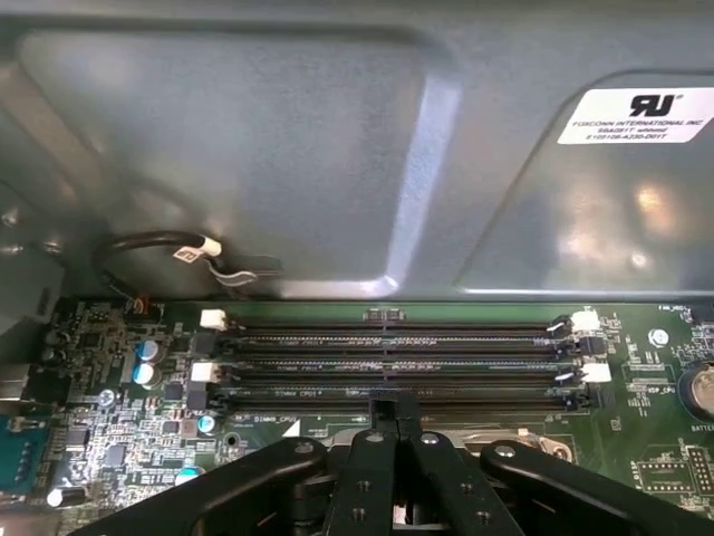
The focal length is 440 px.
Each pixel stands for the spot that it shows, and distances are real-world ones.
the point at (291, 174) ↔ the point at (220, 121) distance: 1 inch.
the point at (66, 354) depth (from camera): 7 inches.
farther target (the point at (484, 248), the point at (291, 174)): The point at (484, 248).
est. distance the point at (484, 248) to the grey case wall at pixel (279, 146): 3 inches.
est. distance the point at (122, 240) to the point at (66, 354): 3 inches.
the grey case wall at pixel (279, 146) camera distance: 4 inches.
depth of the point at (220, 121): 4 inches.
